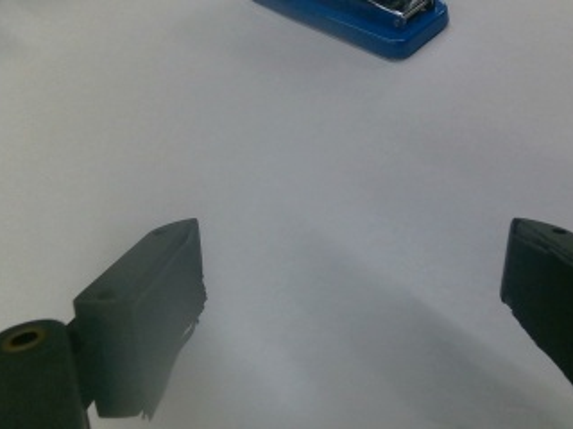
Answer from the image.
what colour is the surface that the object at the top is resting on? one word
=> white
Report the depth value at the point at (359, 20). Measure in mm.
=> 213 millimeters
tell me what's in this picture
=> two dark gripper fingers over a plain pale surface, with part of a blue object with some shiny metal on it at the top edge.
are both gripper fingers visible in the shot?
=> yes, there's one on the left and one on the right.
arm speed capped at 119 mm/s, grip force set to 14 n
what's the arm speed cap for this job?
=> the arm speed is capped at 119 mm/s.
